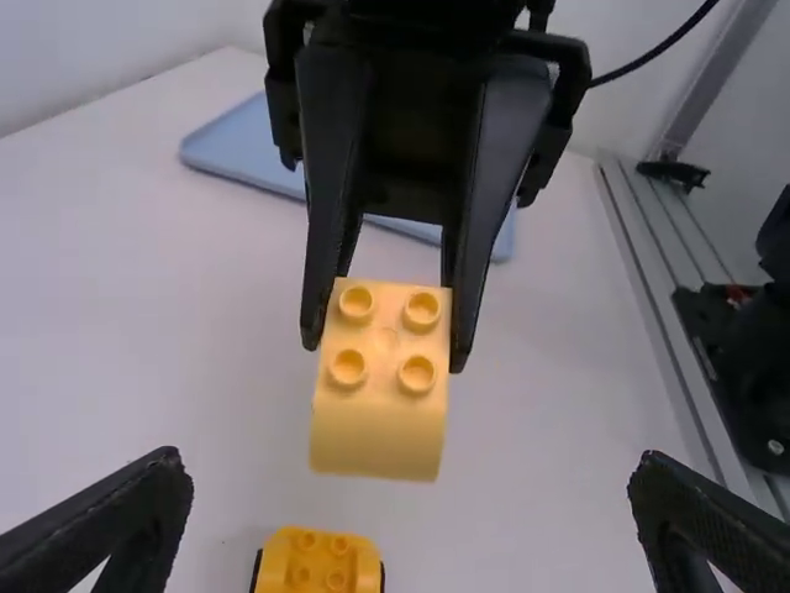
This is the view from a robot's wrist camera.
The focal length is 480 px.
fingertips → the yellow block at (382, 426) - 0.02 m
